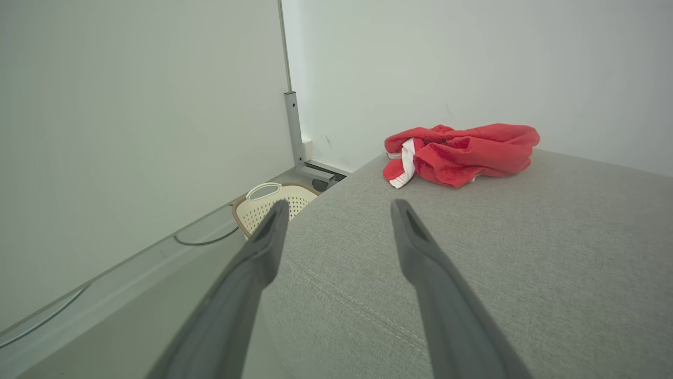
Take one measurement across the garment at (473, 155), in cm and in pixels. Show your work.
True span ≈ 20.6 cm
Edges: (390, 157), (531, 155)
Span in pixels = √((531 − 390)² + (157 − 155)²) = 141 px
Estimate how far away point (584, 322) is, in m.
0.200
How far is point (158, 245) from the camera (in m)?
0.740
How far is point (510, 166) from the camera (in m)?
0.346
